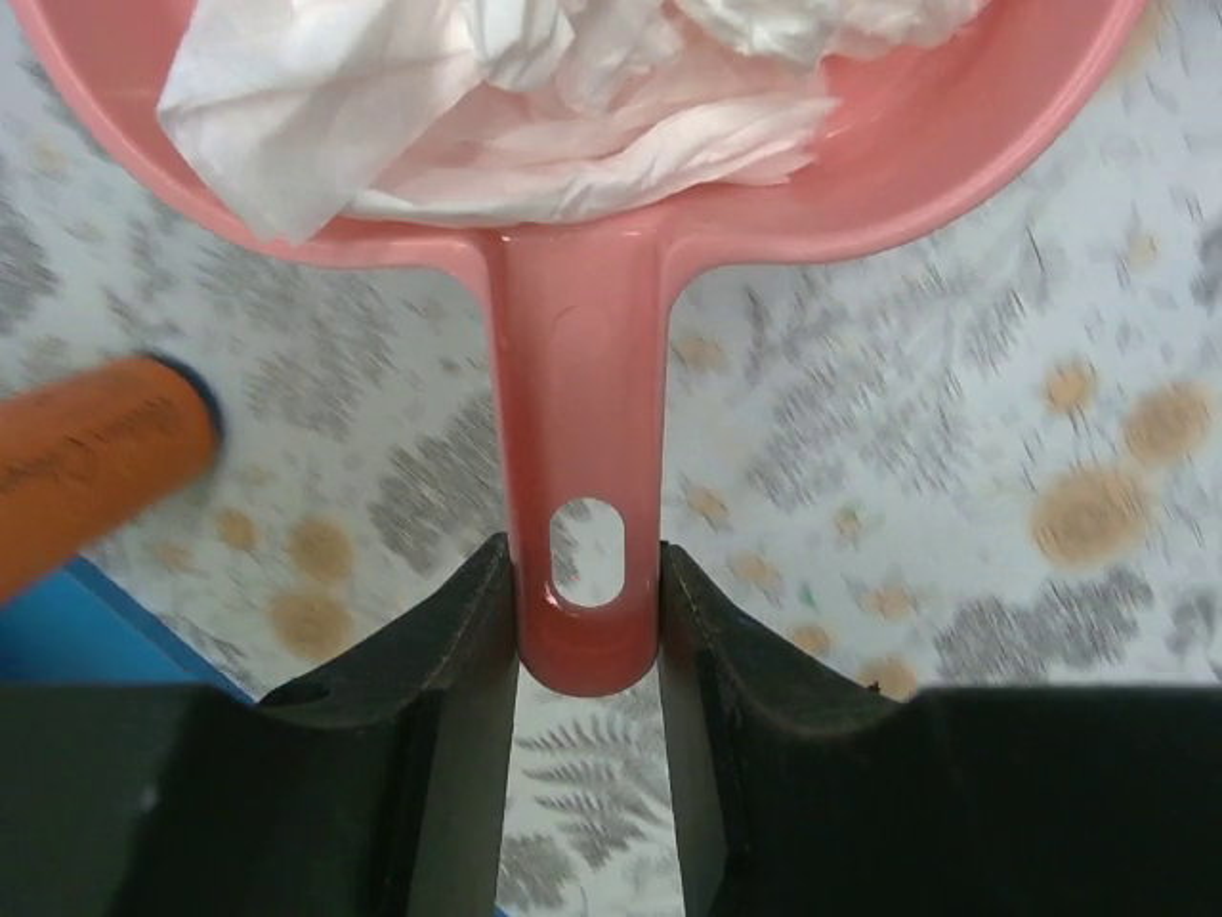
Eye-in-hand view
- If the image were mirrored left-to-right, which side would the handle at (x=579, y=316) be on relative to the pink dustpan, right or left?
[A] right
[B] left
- A
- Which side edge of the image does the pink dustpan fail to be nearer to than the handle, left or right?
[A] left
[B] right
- A
